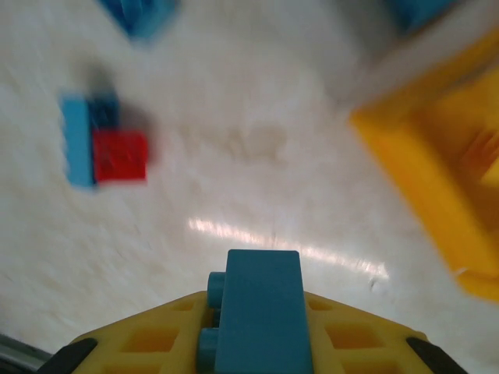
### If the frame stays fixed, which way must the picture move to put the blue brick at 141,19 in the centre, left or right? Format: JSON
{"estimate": "right"}

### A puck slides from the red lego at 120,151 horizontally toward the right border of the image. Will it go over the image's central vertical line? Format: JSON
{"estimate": "yes"}

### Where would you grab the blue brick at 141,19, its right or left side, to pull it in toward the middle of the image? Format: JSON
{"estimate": "right"}

